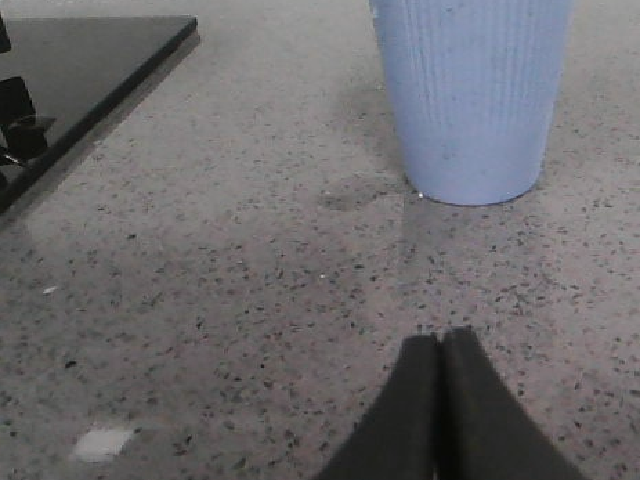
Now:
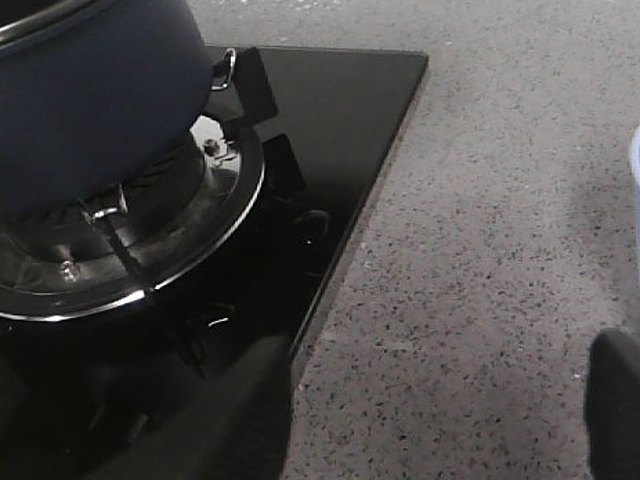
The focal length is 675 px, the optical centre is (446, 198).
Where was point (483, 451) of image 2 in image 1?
[216, 271]
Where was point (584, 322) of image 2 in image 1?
[344, 172]
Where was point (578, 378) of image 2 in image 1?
[334, 208]
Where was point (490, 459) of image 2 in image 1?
[224, 276]
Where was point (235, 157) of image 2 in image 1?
out of view
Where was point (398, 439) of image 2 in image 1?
[110, 274]
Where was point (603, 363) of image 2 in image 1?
on the gripper
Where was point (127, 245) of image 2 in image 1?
out of view
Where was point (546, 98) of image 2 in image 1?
[319, 44]
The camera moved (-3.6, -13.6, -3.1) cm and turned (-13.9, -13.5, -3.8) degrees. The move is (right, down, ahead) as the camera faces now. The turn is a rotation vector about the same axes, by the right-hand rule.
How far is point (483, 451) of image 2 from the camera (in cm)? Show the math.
In image 1: (216, 271)
Lens distortion: small
Corrected for the turn = (216, 271) rotated by (13.9, 13.5, 3.8) degrees = (384, 97)
Shift in y = 97 - 451 = -354 px
Pixels from centre = 97 - 198 = -101 px
Depth = (focal length * move down - pixels from centre * move ahead) / shift = (675 * (-13.6) - (-101) * (-3.1)) / (-354) = (-9180 - 313.1) / (-354) = -9493.1 / (-354) = 26.8 cm
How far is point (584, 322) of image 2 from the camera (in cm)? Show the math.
In image 1: (344, 172)
Lens distortion: small
Corrected for the turn = (344, 172) rotated by (13.9, 13.5, 3.8) degrees = (511, 2)
Shift in y = 2 - 322 = -320 px
Pixels from centre = 2 - 198 = -196 px
Depth = (focal length * move down - pixels from centre * move ahead) / shift = (675 * (-13.6) - (-196) * (-3.1)) / (-320) = (-9180 - 607.6) / (-320) = -9787.6 / (-320) = 30.6 cm
